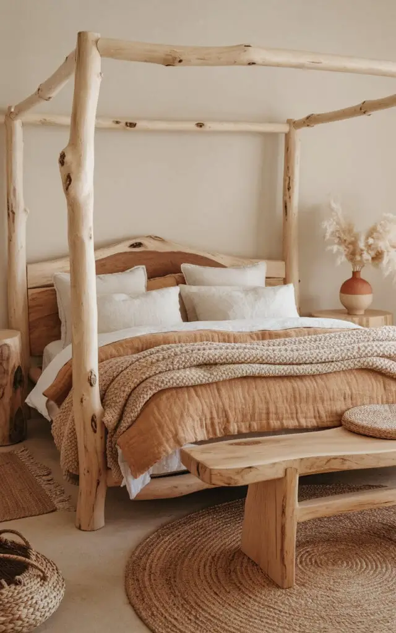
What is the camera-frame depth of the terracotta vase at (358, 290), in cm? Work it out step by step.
Opposite edges: (355, 271), (355, 315)
Physical size across the view ≈ 29.6 cm
Apparent size = 315 − 271 = 44 px
Focal length ≈ 720 px
Distance from the camera = focal length × physical size / apparent size = 720 × 29.6 / 44 = 484.4 cm
